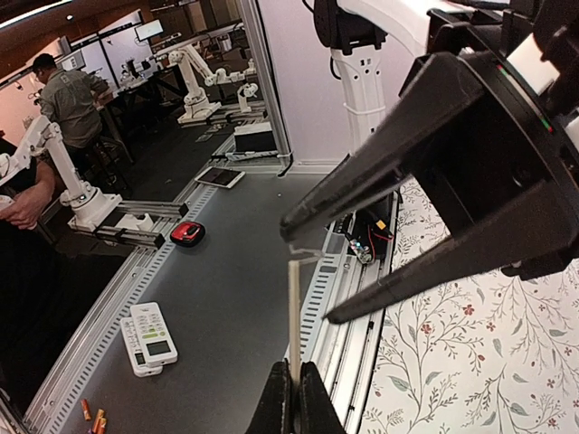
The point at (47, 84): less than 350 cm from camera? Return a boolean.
True
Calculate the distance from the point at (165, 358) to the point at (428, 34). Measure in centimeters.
52.4 cm
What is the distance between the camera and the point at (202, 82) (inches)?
46.5 in
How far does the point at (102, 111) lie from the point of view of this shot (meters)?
2.684 m
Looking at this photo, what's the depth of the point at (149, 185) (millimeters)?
2572 mm
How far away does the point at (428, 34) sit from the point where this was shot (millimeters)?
182 mm
